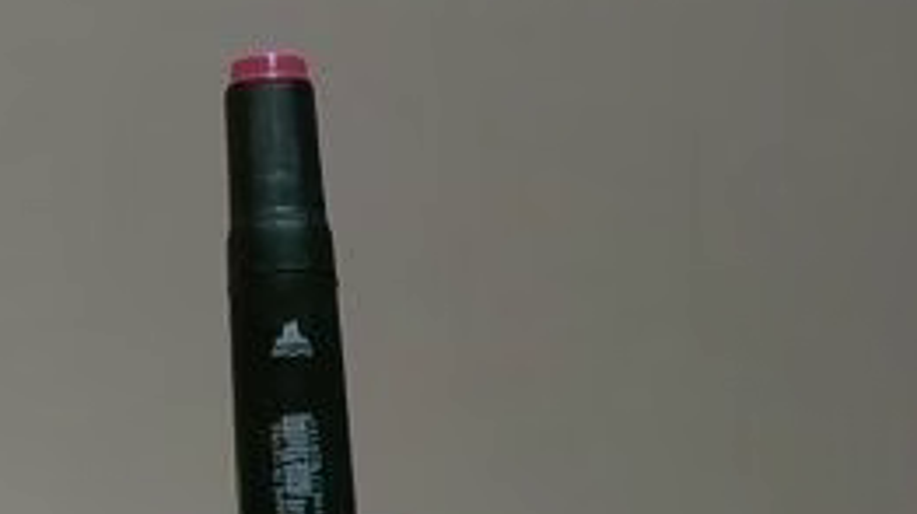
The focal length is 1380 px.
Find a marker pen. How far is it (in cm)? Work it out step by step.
Position in the image: (288, 368)
Edges: (237, 461), (349, 453)
Size in the image = √((349 - 237)² + (461 - 453)²) = 112 px
Actual size ≈ 1.3 cm
Depth = focal length · actual size / size in the image = 1380 · 1.3 / 112 = 16.0 cm
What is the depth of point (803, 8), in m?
0.407
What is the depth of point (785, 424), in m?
0.438
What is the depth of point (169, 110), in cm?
47.3
